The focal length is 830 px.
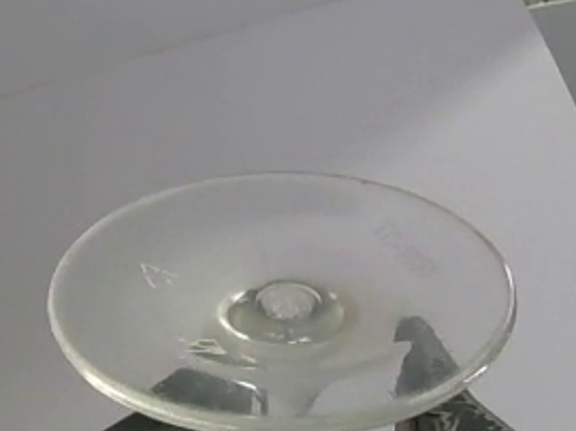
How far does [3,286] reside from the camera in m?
0.776

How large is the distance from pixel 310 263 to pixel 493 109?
28.67 inches

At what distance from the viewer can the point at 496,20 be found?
87.5cm

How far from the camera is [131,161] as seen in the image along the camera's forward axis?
0.821 metres

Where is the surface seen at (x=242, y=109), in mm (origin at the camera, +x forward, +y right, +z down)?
(842, -44, -106)

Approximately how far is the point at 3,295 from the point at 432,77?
466 millimetres

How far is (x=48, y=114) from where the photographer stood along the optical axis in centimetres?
83.9

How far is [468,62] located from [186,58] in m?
0.292

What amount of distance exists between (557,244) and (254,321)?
0.714 metres

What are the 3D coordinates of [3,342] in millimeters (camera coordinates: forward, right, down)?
(757, -249, 112)

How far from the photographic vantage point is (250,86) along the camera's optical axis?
0.851 metres

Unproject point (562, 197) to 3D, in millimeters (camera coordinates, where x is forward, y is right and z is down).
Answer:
(813, 276, -18)

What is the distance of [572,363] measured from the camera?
30.11 inches

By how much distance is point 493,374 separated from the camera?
2.491 feet

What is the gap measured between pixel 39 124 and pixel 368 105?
32.4cm

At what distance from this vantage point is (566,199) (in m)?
0.813

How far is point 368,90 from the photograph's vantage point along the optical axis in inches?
33.47

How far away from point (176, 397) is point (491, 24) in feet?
2.724
